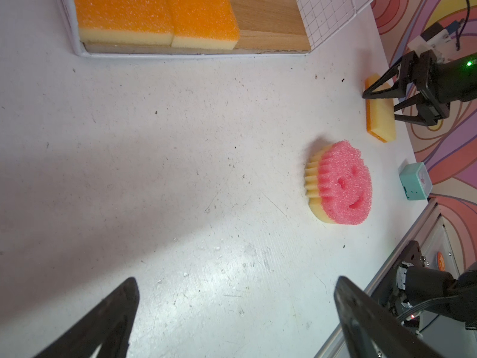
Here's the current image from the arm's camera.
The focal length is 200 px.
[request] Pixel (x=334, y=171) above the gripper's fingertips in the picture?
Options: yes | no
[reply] yes
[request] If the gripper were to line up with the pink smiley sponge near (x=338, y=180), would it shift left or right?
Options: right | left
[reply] right
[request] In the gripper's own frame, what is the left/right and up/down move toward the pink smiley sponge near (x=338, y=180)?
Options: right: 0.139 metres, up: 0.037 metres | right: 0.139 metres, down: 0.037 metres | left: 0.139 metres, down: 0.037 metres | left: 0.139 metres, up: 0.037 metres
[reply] right: 0.139 metres, down: 0.037 metres
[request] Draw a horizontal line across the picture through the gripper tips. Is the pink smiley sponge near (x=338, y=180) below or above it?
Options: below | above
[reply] above
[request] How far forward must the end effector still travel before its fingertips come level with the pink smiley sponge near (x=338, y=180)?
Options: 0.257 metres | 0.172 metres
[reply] 0.172 metres
